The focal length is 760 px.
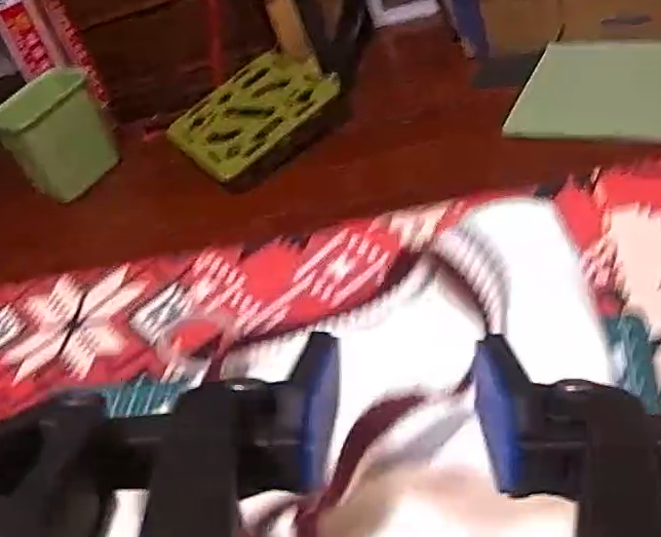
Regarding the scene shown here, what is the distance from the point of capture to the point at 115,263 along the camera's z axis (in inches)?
57.23

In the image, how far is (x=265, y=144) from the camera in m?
1.45

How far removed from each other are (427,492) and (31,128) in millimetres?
1536

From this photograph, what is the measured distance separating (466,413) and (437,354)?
0.273ft

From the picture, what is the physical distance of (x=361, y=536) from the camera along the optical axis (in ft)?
0.76

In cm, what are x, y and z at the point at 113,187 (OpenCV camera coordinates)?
(-49.5, -17.4, 167.9)

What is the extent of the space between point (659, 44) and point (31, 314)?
1259mm

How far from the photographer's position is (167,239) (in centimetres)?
144.7

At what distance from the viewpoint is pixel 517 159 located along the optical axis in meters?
1.24

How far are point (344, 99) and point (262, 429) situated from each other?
147.0 cm

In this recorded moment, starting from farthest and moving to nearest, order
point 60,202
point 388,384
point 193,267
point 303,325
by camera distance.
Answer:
1. point 60,202
2. point 193,267
3. point 303,325
4. point 388,384

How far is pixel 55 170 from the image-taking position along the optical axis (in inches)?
64.68

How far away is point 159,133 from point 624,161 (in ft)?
3.58

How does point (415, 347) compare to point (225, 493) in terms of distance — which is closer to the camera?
point (225, 493)

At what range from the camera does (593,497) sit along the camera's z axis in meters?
0.07

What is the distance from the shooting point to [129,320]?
1.377 ft

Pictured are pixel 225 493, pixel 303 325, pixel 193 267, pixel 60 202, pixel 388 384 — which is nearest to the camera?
pixel 225 493

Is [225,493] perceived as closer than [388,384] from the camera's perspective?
Yes

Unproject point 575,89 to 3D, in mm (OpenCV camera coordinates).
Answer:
(443, -320, 1305)

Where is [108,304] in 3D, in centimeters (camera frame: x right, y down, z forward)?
(-13.1, 2.3, 43.7)

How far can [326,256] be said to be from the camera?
402mm

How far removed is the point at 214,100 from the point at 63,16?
1.897 feet

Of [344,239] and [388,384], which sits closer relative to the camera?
[388,384]
